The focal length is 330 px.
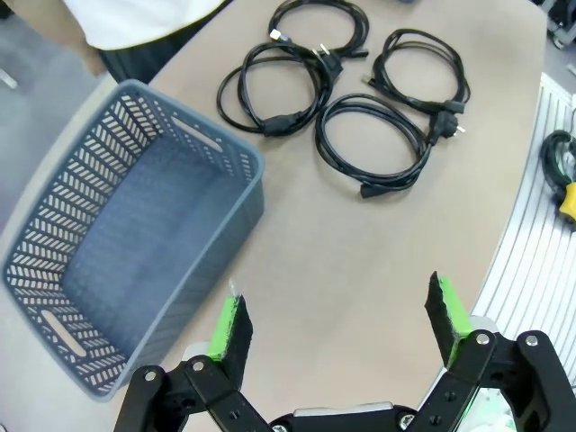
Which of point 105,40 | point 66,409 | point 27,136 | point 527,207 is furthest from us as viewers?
point 27,136

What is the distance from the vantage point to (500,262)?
0.532m

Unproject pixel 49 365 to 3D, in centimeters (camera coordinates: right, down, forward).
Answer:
(-39.0, 23.6, 39.1)

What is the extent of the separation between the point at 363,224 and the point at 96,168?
1.177 ft

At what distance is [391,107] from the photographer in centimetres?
45.0

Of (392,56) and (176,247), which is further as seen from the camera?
(392,56)

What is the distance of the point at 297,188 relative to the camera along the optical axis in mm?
429

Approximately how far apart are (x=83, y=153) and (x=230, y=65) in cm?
27.3

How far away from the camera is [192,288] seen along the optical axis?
1.030 ft

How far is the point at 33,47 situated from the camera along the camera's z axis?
5.800ft

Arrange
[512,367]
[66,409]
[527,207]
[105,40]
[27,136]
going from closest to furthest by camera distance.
[512,367], [66,409], [105,40], [527,207], [27,136]

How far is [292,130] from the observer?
44.0 cm

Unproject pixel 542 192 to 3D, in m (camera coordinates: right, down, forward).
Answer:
(0.553, -0.063, 0.561)

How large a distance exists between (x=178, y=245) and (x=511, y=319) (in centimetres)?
60.2

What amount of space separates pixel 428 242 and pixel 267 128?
0.852 feet

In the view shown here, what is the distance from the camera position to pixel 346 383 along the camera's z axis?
1.204 feet

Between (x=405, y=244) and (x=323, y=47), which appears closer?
(x=405, y=244)

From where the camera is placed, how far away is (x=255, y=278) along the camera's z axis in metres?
0.403

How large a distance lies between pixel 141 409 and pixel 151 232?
1.219 feet

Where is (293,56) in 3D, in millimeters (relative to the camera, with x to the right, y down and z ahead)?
(7, -262, 475)

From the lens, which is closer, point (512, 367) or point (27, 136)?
point (512, 367)

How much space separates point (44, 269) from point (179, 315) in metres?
0.228

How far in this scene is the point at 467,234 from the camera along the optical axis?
1.337 feet
